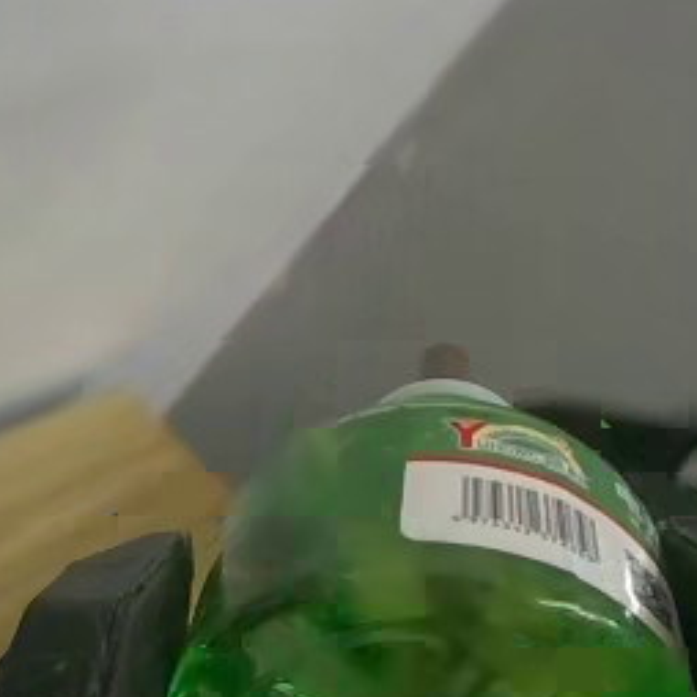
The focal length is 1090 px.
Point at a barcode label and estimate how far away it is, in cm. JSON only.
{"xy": [481, 506], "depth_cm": 8.5}
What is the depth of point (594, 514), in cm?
8.9
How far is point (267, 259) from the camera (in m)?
0.734
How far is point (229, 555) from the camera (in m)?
0.095
